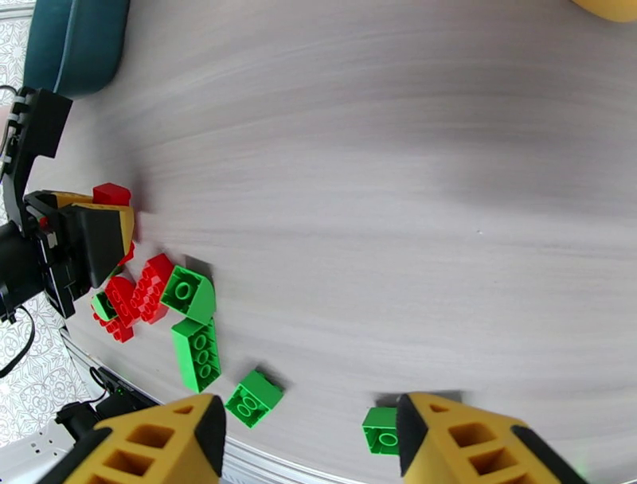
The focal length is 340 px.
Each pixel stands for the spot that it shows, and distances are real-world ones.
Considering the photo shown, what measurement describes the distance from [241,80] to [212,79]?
0.024m

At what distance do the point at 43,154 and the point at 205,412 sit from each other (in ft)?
0.620

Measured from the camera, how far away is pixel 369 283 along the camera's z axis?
0.602 feet

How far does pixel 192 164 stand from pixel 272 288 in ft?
0.328

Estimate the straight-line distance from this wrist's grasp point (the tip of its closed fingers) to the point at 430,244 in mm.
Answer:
102

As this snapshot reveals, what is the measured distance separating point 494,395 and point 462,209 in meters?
0.118

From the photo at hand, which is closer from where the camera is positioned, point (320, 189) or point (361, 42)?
point (361, 42)

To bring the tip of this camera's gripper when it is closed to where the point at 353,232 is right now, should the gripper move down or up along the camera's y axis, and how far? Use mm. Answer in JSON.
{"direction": "up", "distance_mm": 56}

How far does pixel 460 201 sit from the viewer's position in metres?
0.148

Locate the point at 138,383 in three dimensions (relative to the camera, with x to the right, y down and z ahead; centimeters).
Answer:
(-24.7, 19.1, 38.5)

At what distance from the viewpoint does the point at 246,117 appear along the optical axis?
18.4 cm

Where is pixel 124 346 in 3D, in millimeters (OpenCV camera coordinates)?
(-249, 131, 365)

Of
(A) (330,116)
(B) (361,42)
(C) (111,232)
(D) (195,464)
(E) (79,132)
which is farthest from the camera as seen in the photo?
(E) (79,132)

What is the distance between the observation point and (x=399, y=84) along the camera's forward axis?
0.143m

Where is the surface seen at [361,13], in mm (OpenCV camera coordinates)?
(22, -116, 136)

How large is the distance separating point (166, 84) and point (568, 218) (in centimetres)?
26.3

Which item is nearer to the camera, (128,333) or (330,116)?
(330,116)

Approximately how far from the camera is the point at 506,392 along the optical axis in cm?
16.5

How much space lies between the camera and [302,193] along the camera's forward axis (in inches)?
7.24

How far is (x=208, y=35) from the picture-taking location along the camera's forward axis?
0.579 feet

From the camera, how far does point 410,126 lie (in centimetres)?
14.8

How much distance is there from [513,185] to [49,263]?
0.849 ft

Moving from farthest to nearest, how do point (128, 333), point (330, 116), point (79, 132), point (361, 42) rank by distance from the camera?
point (128, 333), point (79, 132), point (330, 116), point (361, 42)

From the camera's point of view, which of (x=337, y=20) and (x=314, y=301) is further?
(x=314, y=301)

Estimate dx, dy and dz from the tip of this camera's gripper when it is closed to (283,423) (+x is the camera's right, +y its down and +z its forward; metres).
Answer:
(-0.031, 0.107, 0.172)

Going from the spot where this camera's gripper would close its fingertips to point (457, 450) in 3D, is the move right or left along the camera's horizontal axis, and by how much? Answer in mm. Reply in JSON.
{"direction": "right", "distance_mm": 28}

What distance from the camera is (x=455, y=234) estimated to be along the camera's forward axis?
0.154 meters
